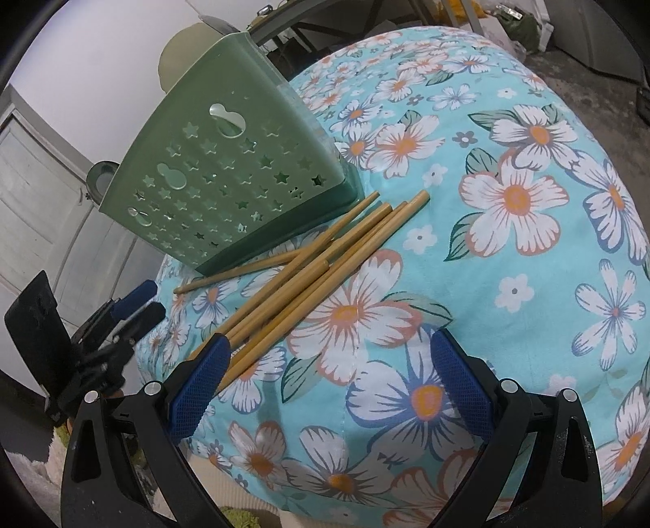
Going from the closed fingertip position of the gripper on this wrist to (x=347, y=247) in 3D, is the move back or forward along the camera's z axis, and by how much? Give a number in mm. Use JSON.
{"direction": "forward", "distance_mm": 24}

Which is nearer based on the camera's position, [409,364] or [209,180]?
[409,364]

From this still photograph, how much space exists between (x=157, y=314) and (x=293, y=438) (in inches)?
5.49

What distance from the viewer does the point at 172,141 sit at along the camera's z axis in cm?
11.7

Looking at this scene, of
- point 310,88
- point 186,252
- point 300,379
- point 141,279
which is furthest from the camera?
point 141,279

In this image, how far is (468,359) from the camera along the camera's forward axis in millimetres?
78

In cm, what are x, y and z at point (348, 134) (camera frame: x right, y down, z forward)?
(1.6, -13.1, 22.3)

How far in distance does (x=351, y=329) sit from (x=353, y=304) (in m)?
0.014

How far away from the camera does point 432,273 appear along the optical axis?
0.389ft

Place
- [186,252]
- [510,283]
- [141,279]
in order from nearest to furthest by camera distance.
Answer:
[510,283] < [186,252] < [141,279]

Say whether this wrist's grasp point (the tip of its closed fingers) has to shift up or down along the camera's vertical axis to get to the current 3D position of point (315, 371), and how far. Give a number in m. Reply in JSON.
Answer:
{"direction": "down", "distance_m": 0.021}

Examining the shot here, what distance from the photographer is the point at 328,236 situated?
0.160 metres

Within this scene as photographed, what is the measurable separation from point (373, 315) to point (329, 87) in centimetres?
37.5

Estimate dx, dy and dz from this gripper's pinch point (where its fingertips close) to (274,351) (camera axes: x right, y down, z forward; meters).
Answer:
(-0.038, 0.017, 0.021)

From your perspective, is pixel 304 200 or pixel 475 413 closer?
pixel 475 413

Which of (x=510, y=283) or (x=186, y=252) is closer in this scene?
(x=510, y=283)

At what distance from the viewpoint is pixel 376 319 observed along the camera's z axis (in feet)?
0.409

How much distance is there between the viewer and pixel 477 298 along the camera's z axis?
0.099m

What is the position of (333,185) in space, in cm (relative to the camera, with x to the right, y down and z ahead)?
(0.1, -5.6, 16.5)

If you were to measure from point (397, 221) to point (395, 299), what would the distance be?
4.7cm

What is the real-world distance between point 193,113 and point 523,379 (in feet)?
0.685

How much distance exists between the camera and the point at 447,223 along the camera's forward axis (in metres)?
0.125

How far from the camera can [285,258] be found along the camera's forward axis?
7.19 inches

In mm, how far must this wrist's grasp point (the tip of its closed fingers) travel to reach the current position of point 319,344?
13

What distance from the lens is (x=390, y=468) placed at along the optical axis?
88 mm

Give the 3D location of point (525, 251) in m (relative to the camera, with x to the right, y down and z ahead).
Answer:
(0.093, -0.008, 0.093)

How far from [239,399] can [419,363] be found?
0.122m
